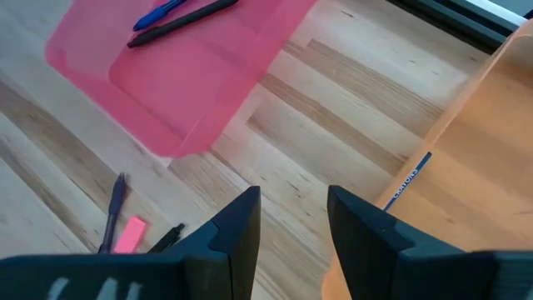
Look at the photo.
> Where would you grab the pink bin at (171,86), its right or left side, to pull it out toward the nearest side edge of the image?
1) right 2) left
2
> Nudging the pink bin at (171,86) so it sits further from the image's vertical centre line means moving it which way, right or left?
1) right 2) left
2
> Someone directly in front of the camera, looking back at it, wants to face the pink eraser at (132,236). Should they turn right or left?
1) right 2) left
1
